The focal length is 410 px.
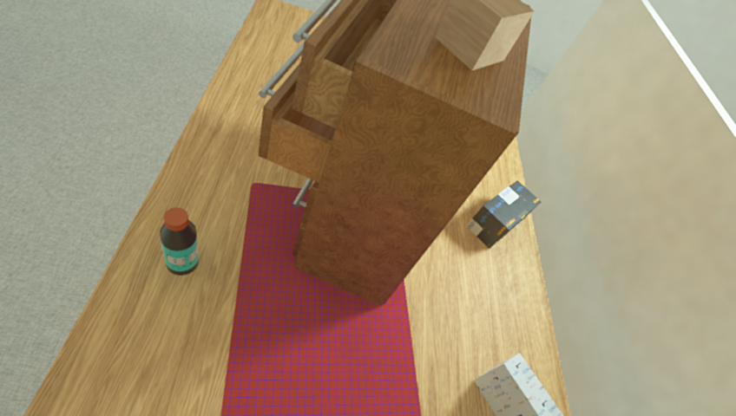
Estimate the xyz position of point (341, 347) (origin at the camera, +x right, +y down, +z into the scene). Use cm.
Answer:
(-4.2, 21.8, 64.5)

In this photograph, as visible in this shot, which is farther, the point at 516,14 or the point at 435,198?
the point at 435,198

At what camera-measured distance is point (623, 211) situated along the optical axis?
0.863 m

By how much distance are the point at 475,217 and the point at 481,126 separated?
0.473 meters

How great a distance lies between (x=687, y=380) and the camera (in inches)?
25.57

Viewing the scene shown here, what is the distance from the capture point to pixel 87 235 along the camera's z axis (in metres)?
1.268

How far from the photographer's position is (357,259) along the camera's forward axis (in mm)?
624

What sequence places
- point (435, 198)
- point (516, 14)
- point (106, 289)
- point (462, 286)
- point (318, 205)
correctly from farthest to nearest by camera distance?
point (462, 286)
point (106, 289)
point (318, 205)
point (435, 198)
point (516, 14)

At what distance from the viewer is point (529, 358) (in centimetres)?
72.8

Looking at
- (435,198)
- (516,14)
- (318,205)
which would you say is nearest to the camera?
(516,14)

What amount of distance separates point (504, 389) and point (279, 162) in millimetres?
469

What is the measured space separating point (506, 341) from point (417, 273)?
0.197m

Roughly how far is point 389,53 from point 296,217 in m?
0.423

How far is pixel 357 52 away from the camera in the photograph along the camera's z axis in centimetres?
56.9

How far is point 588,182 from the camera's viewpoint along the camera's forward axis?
0.990 m

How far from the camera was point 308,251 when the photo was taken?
650 millimetres

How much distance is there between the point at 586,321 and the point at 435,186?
25.07 inches

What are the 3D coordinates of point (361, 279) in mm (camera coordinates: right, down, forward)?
(-10, 115, 662)

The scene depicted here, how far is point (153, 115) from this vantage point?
5.289 ft

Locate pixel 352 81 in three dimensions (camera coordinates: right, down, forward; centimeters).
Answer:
(-1.5, -12.3, 40.0)

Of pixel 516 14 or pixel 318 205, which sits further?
pixel 318 205

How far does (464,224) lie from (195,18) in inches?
73.06
